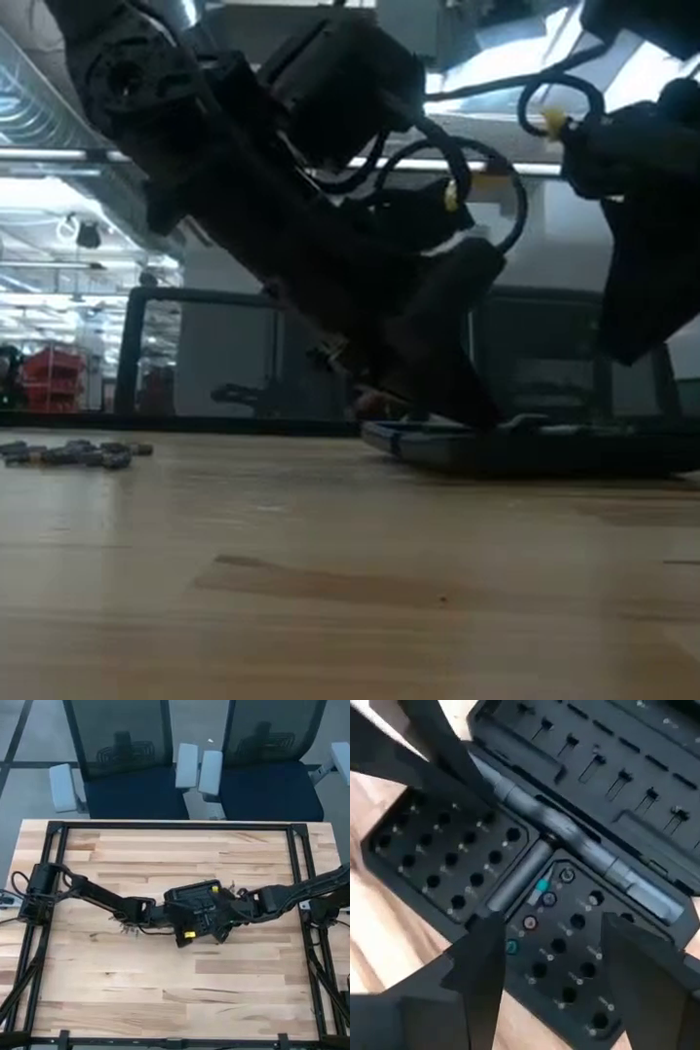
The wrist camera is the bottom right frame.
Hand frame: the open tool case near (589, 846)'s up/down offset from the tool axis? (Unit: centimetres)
Up 1.4 cm.
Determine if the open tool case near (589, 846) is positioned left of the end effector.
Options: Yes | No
No
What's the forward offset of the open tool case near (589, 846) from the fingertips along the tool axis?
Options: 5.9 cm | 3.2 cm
5.9 cm
